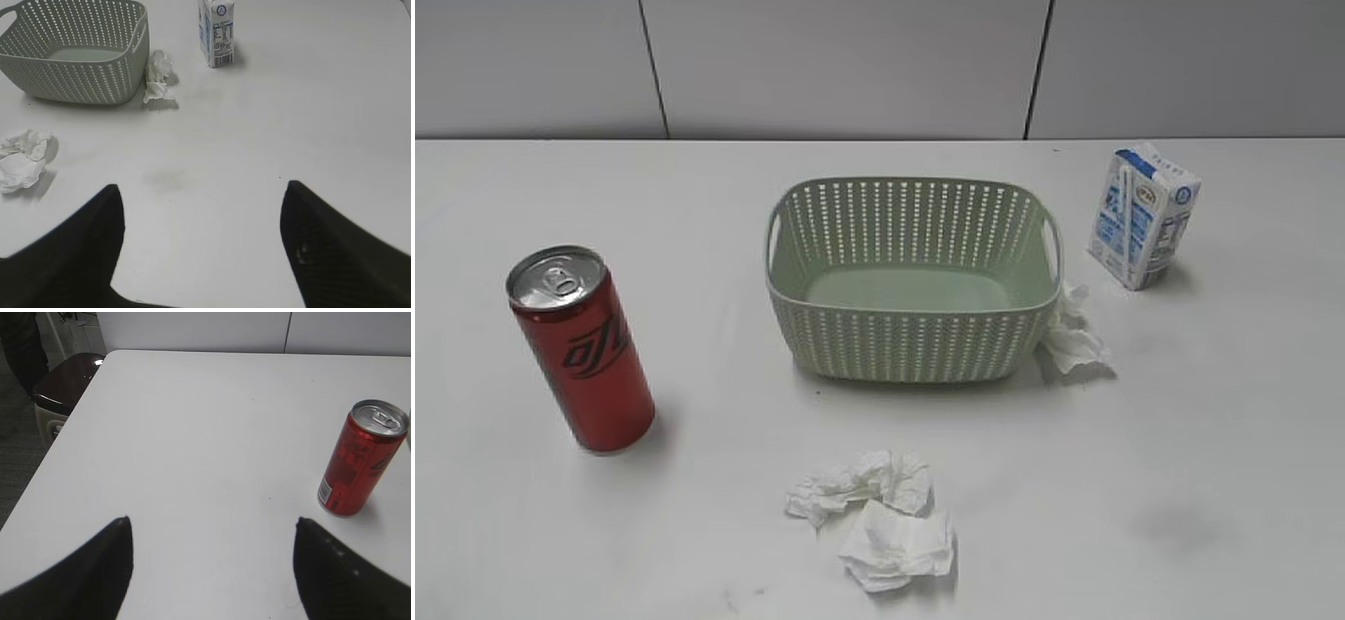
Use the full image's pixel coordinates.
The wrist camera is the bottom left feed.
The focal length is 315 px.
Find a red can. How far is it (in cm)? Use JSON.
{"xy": [359, 459], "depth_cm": 33.0}
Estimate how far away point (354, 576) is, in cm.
7.9
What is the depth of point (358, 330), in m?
0.642
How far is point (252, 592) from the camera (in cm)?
33.5
